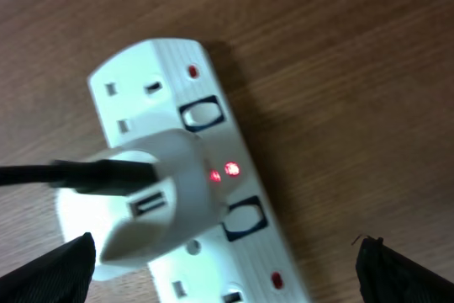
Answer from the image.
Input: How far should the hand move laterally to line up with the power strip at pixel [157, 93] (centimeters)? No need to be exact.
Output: Compared with the fingertips, the power strip at pixel [157, 93] sits off to the side by 4 cm to the left.
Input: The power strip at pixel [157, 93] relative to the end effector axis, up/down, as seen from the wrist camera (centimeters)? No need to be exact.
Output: In the tool frame, the up-or-down offset from the tool line to the power strip at pixel [157, 93] is 4 cm up.
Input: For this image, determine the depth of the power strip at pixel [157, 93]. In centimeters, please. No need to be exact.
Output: The power strip at pixel [157, 93] has a depth from the camera of 14 cm.
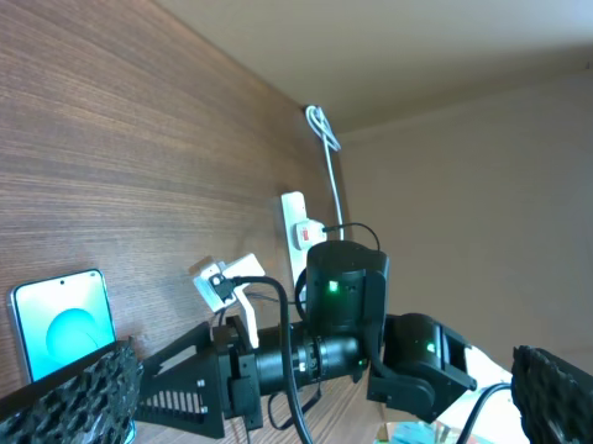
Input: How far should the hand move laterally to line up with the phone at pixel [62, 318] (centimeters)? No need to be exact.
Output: Compared with the fingertips, the phone at pixel [62, 318] sits off to the side by 20 cm to the left.
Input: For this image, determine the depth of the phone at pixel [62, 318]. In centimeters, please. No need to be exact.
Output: The phone at pixel [62, 318] has a depth from the camera of 29 cm.
